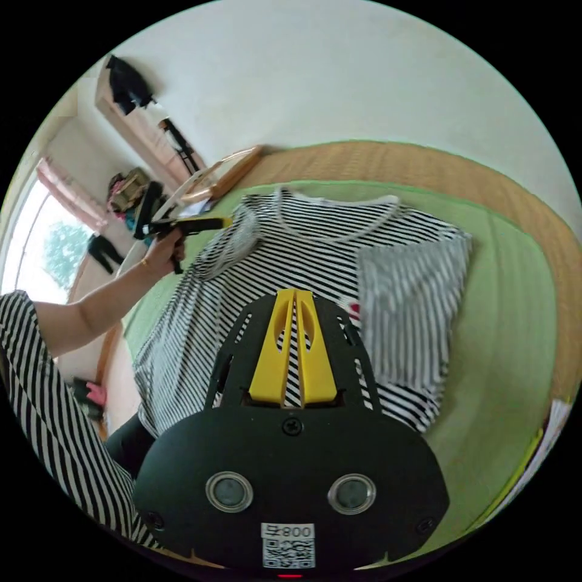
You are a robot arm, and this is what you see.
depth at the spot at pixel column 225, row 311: 362 mm
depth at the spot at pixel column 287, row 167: 579 mm
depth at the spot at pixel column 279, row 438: 41 mm
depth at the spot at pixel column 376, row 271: 272 mm
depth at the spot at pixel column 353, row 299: 271 mm
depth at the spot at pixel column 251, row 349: 76 mm
